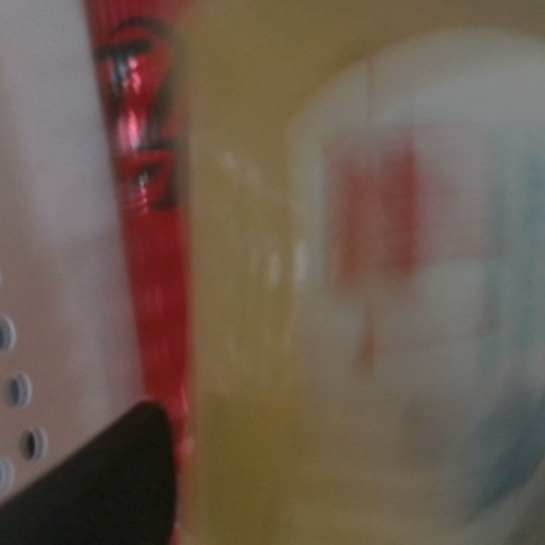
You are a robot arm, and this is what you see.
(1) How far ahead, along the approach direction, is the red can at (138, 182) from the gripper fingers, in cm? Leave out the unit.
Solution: 9.7
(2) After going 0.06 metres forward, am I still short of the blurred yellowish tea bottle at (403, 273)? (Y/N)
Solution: Y
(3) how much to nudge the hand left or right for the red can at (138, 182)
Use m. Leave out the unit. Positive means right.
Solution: -0.068
